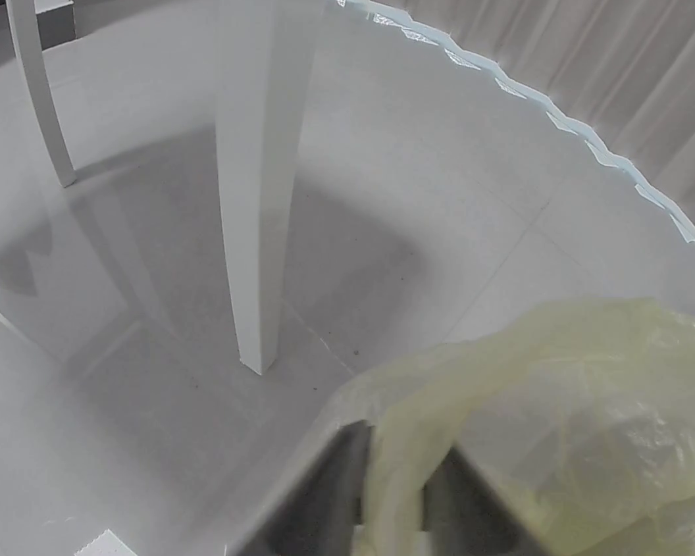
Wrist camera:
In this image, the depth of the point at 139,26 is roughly 0.69 meters.
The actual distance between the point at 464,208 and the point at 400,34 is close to 0.93 meters.
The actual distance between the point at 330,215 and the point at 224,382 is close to 0.25 meters.
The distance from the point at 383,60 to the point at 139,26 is 0.68 meters.
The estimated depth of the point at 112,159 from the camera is 0.43 meters.
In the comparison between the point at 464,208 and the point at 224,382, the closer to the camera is the point at 224,382.
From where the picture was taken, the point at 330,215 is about 0.46 meters away.
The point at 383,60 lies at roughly 0.85 meters from the camera.
